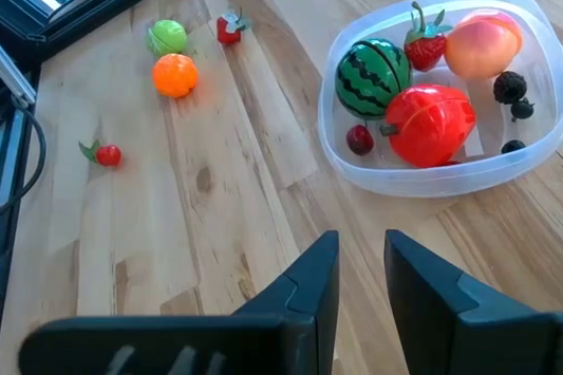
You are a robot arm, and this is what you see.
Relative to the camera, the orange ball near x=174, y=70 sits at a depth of 41.3 centimeters.
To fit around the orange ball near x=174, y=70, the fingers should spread 5.2 centimeters.
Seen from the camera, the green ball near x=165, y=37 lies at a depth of 45.9 centimeters.
